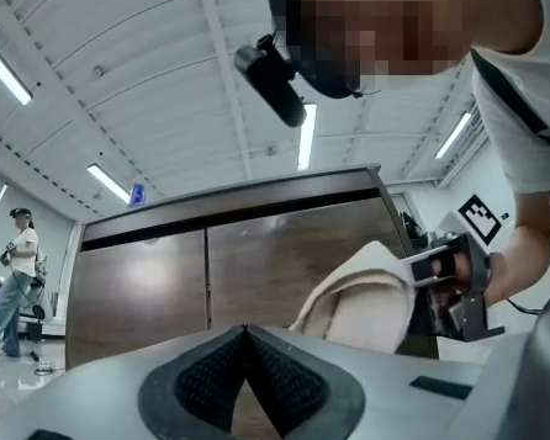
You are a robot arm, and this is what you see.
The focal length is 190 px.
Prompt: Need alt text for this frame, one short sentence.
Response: A person wearing a head-mounted device holds a black gripper device by a beige cloth item in a bright room.

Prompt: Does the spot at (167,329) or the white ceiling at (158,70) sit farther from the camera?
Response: white ceiling at (158,70)

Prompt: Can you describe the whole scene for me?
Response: A person with a blurred face and a dark head-mounted device leans in from the right, with a black gripper-like device at their hand next to a beige cloth item. Behind it is a dark brown wood-grain piece of furniture, and the dark textured gripper jaws are at the bottom of the frame. The room has a white ceiling with strip lights, and another person stands off to the left.

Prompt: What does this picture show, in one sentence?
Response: It's a low wrist-camera view of someone using a hand-held gripper near a beige fabric item in front of brown wood-grain furniture, with a second person in the background.

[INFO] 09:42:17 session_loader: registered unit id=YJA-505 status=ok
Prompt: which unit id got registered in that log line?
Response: The registered unit id is YJA-505.

